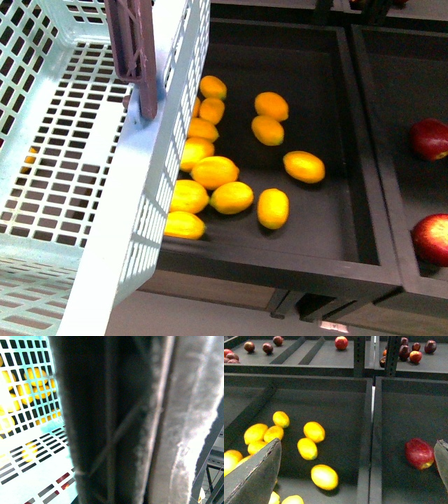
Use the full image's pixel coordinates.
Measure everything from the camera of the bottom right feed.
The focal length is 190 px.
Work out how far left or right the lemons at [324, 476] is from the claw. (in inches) Left: 2.2 in.
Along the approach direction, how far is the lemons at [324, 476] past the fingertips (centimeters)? 25.7 cm.
